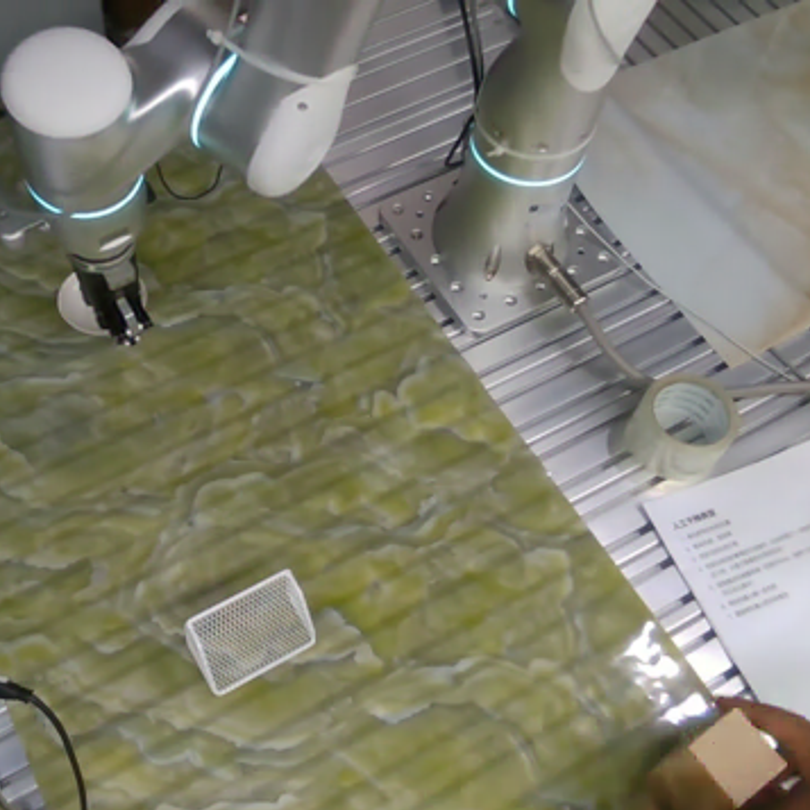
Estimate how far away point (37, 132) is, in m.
0.768
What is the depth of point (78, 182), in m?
0.824
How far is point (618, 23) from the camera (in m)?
0.932
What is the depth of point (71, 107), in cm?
73.9
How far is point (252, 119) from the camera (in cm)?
79.8
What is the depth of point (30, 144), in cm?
78.9
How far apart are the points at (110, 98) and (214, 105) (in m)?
0.094
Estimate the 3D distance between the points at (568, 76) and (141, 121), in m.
0.429
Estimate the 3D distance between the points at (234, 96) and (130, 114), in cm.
8.1
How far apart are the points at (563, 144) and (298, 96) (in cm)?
40.0
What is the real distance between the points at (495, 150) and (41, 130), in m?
0.525
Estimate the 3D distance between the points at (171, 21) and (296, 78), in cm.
11.8
